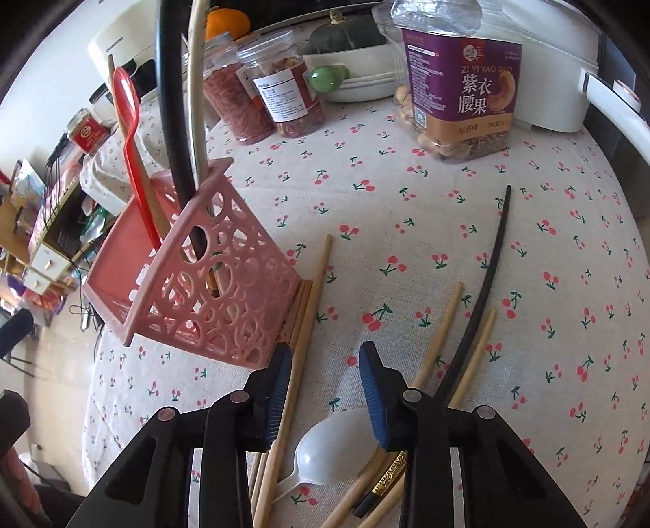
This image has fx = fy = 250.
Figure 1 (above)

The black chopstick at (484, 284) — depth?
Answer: ~128 millimetres
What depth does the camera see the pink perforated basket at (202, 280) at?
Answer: ~88 millimetres
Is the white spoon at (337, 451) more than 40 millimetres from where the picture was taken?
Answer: Yes
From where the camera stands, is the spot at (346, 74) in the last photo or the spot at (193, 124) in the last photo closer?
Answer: The spot at (193, 124) in the last photo
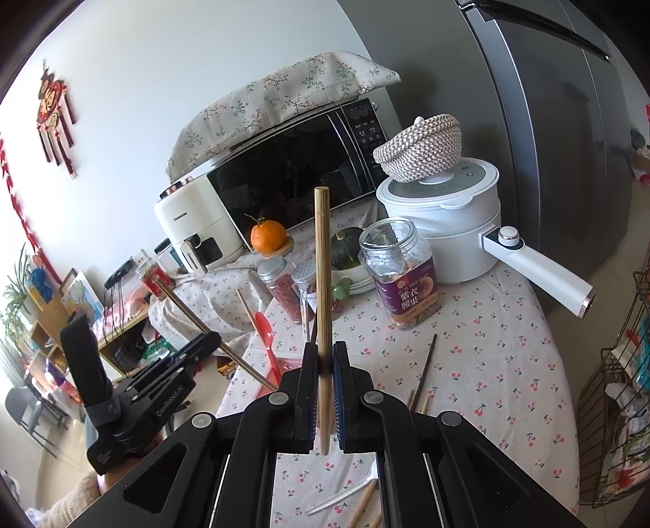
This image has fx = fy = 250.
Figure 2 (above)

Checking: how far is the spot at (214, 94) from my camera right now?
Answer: ~636 millimetres
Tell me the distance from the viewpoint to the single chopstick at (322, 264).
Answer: ~111 millimetres
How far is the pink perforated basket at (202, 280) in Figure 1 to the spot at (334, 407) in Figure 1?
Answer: ~95 millimetres
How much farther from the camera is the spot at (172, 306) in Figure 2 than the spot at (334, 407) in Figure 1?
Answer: 603 millimetres
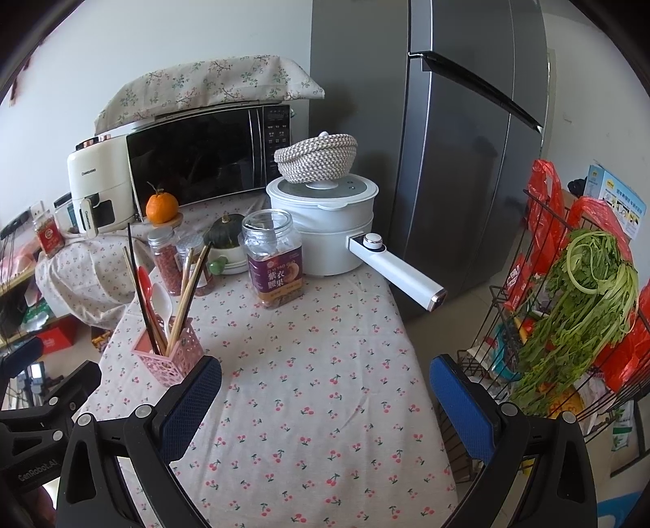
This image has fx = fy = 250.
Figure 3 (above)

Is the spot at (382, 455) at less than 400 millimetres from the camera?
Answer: Yes
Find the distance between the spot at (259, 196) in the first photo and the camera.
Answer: ~210 millimetres
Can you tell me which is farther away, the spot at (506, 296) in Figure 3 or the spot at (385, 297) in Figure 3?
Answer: The spot at (385, 297) in Figure 3
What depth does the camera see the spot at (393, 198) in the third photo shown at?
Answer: ~576 millimetres
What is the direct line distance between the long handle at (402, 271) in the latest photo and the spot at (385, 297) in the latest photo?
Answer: ~114 millimetres
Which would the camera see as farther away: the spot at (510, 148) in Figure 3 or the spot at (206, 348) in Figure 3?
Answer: The spot at (510, 148) in Figure 3
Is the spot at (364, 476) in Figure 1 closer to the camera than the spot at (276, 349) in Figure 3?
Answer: Yes
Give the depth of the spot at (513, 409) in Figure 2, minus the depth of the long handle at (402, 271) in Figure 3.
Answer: -172 millimetres
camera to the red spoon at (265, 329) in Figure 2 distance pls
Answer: ~321 millimetres
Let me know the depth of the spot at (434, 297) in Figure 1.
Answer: ~137 millimetres
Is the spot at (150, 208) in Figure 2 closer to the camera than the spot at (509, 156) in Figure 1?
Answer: No
